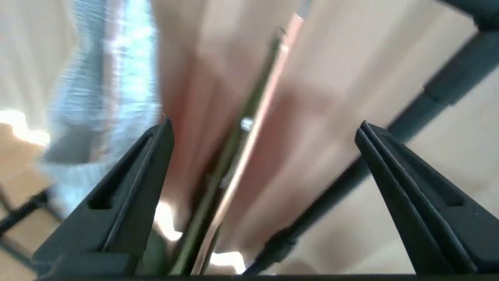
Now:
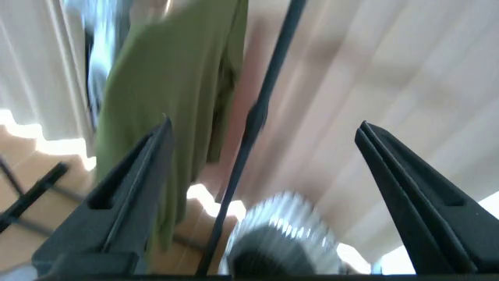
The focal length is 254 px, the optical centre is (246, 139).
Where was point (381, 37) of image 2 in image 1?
[448, 159]
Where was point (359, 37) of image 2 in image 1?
[419, 154]
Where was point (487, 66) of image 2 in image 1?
out of view
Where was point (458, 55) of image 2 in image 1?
out of view
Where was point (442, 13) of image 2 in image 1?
out of view
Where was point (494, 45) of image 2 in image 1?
out of view
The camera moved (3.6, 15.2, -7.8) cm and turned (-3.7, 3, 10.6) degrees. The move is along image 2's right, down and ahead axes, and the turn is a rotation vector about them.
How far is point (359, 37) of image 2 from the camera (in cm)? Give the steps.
Same point in image 1: (419, 154)
Lens distortion: small
Without the rotation = (419, 154) rotated by (3.7, -3, -10.6) degrees = (399, 108)
Disparity in y = 108 − 37 = 71 px
Pixels from centre = 108 − 139 = -31 px
Depth = (focal length × move down − pixels from centre × move ahead) ÷ disparity = (254 × 15.2 − (-31) × (-7.8)) ÷ 71 = (3860.8 − 241.8) ÷ 71 = 3619 ÷ 71 = 51.0 cm
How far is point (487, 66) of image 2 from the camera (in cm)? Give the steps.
Same point in image 1: out of view, so can't triangulate
Estimated depth ≈ 52.7 cm
